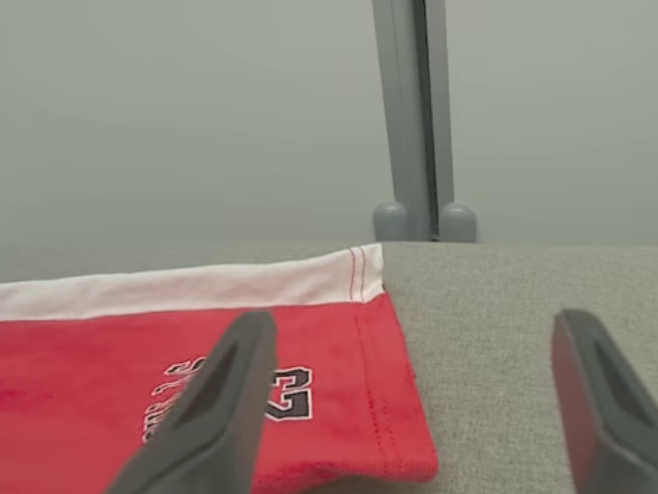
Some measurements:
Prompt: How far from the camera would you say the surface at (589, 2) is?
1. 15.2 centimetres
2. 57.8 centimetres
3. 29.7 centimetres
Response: 2

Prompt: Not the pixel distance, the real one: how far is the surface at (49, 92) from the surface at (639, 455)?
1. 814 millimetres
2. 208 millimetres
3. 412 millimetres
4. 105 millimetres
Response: 1

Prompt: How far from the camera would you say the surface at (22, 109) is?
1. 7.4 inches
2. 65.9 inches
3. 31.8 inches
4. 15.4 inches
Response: 3

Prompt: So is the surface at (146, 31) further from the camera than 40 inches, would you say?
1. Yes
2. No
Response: 2

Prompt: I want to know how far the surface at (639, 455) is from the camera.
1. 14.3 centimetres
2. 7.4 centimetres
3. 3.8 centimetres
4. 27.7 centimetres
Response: 2

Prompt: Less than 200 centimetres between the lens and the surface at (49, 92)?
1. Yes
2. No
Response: 1

